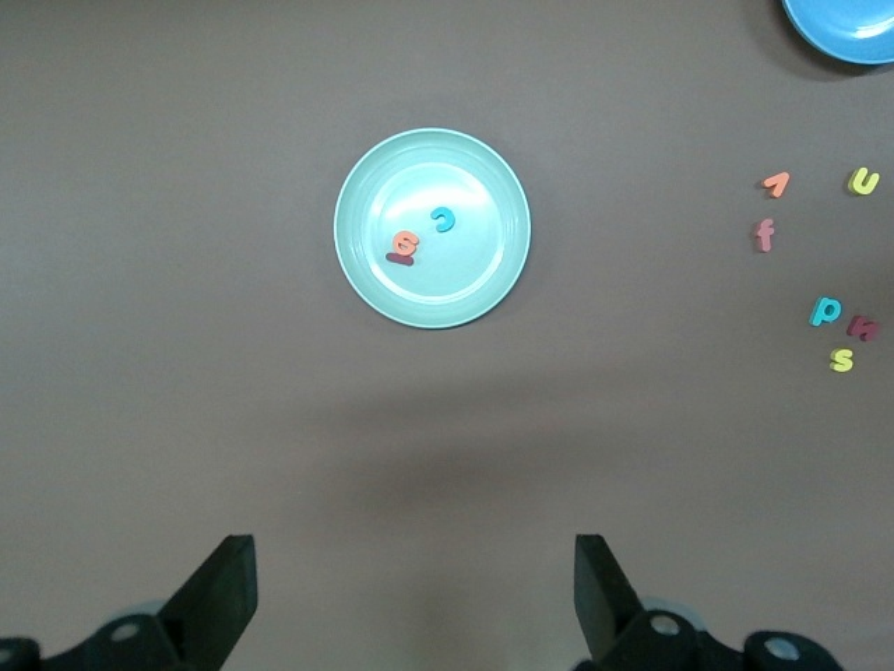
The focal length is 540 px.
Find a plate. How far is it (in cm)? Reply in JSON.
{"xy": [433, 215], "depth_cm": 55.8}
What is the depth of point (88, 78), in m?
0.547
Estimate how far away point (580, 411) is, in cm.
59.5
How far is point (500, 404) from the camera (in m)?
0.594
